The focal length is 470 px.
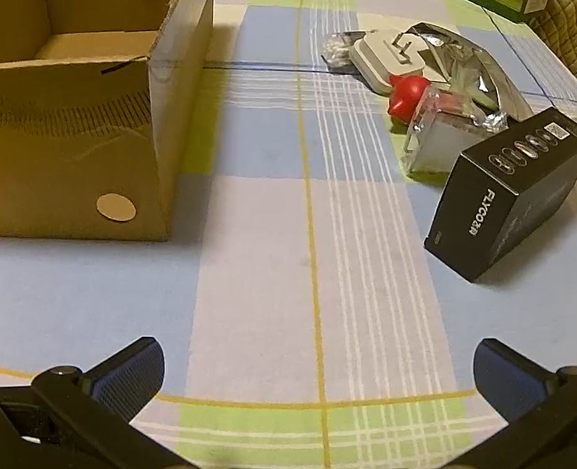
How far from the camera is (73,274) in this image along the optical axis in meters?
0.273

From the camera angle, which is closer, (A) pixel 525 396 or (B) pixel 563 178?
(A) pixel 525 396

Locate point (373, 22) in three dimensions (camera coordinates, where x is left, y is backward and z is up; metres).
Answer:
(-0.108, -0.566, 0.276)

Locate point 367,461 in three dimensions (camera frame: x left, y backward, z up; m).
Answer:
(-0.037, -0.211, -0.111)

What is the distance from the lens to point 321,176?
1.159 ft

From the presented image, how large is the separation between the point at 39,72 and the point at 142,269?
0.437 feet

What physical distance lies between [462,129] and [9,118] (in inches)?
11.33

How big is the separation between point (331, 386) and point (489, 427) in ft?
0.294

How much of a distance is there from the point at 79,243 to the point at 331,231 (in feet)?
0.550

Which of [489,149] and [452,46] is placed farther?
[452,46]

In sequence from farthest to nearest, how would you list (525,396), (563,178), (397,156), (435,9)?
(435,9)
(397,156)
(563,178)
(525,396)

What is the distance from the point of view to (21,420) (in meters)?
0.082

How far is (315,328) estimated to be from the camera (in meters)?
0.262

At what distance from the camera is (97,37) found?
1.608 feet

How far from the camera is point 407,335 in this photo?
0.859ft

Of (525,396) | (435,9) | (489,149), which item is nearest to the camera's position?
(525,396)

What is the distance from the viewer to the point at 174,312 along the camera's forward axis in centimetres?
26.3

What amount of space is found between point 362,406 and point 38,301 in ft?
0.648

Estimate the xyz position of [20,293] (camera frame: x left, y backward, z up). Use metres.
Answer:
(0.167, -0.260, -0.037)

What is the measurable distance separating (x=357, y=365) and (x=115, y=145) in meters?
0.175

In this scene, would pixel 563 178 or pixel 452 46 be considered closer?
pixel 563 178

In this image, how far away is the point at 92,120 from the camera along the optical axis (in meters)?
0.225

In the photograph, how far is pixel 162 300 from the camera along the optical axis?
267mm
